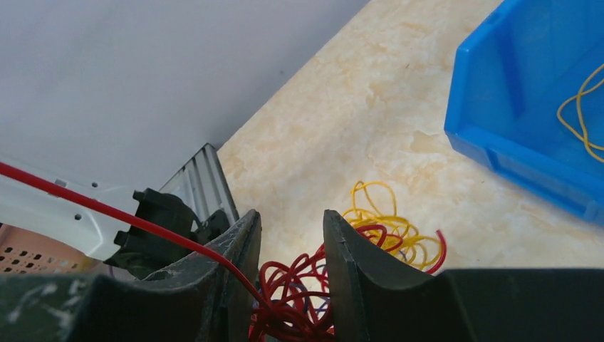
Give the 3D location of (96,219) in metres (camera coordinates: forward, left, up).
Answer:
(0.300, 0.202, -0.046)

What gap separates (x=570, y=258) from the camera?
0.697 ft

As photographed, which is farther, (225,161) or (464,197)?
(225,161)

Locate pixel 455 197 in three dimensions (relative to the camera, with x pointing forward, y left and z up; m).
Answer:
(0.283, -0.141, -0.022)

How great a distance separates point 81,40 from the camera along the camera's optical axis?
474mm

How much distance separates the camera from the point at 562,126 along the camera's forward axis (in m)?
0.256

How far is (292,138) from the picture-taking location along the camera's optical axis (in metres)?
0.480

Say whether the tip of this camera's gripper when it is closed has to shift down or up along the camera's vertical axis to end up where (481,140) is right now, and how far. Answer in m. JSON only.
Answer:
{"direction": "up", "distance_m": 0.046}

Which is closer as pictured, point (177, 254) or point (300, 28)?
point (177, 254)

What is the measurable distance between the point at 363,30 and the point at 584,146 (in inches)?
14.91

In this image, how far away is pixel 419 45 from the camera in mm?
420

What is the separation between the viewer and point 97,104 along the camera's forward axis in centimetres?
52.9

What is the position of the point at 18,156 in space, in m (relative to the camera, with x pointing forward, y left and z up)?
(0.526, 0.490, 0.029)

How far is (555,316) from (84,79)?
631 millimetres

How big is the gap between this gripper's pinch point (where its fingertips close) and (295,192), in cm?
26.4

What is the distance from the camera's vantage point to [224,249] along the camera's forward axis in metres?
0.093

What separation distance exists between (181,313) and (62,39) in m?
0.588

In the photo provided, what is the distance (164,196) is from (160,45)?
1.006ft

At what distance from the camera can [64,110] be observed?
1.687ft

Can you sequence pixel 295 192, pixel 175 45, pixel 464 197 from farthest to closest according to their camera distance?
pixel 175 45, pixel 295 192, pixel 464 197

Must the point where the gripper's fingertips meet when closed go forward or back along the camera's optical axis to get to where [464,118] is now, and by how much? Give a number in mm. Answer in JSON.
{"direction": "forward", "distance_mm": 98}

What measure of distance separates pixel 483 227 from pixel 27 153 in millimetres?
689

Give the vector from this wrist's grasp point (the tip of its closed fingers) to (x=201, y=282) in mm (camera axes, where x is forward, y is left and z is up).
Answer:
(-84, 17, -3)

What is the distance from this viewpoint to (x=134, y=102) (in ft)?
1.799

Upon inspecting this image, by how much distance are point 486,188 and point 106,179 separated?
2.114 ft

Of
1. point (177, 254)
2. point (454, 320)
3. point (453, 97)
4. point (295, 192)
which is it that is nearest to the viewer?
point (454, 320)

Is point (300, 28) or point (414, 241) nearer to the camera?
point (414, 241)
